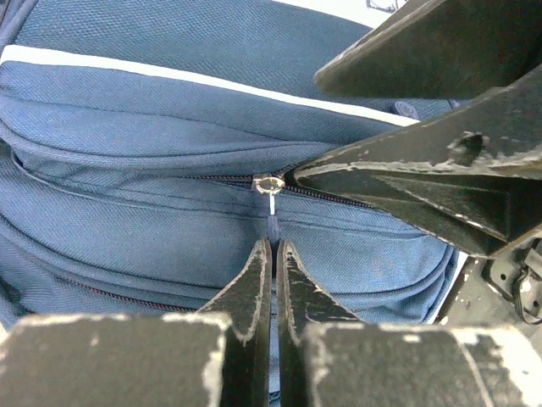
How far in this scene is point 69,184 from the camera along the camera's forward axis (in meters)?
0.146

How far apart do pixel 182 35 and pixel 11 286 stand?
0.474 ft

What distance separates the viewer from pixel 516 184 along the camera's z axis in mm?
107

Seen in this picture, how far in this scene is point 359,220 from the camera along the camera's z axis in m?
0.168

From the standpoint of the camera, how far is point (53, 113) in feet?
0.481

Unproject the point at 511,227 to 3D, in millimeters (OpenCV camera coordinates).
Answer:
(76, 8, 112)

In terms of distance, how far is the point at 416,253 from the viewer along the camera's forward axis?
180 mm

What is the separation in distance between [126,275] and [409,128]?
0.379 ft

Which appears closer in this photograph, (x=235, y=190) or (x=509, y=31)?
(x=509, y=31)

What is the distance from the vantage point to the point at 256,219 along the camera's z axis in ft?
0.517

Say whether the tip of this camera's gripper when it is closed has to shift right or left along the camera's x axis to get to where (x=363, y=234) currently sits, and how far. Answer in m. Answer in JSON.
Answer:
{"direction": "right", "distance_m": 0.041}

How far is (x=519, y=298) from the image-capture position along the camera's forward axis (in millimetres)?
320

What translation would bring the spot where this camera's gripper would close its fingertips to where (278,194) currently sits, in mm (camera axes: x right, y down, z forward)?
(1, -23, 8)

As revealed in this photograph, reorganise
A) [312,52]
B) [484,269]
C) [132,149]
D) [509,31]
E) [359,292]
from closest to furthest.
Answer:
[509,31], [132,149], [359,292], [312,52], [484,269]

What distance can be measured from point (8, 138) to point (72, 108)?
2.5 centimetres

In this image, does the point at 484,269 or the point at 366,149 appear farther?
the point at 484,269

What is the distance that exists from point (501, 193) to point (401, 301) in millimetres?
92

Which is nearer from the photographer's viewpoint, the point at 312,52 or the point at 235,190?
the point at 235,190

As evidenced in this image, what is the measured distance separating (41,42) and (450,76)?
0.172m

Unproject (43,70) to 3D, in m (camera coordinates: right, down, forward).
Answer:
(-0.094, -0.055, 0.153)

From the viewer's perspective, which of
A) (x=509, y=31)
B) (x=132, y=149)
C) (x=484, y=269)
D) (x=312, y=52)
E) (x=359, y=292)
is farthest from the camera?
(x=484, y=269)

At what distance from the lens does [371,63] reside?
13.4cm

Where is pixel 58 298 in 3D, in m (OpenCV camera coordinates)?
(-0.086, 0.039, 0.150)

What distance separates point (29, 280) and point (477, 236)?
176mm

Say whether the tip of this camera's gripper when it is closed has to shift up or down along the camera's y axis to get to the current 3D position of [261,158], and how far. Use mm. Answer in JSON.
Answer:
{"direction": "up", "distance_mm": 37}

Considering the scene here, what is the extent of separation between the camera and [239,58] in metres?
0.196

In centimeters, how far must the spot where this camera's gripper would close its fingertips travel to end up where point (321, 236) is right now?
2.4
